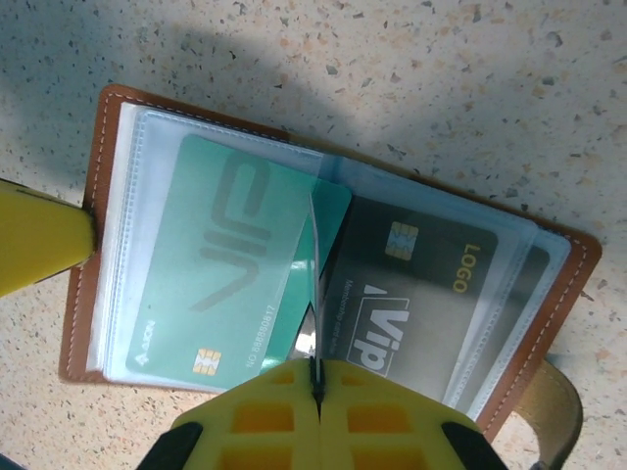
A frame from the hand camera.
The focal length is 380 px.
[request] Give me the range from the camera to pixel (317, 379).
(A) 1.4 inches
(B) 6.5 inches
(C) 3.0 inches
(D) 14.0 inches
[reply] (C) 3.0 inches
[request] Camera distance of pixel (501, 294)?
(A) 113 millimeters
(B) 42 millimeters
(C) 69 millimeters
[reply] (A) 113 millimeters
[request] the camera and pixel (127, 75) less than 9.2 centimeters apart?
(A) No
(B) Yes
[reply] (A) No
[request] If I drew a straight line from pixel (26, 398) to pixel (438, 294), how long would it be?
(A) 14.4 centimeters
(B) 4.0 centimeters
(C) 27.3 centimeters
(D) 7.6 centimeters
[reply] (C) 27.3 centimeters
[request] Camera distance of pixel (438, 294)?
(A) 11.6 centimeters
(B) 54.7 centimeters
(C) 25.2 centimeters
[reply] (A) 11.6 centimeters
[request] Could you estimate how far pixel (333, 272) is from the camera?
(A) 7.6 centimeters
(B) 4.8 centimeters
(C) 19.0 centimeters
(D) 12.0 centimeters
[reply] (D) 12.0 centimeters
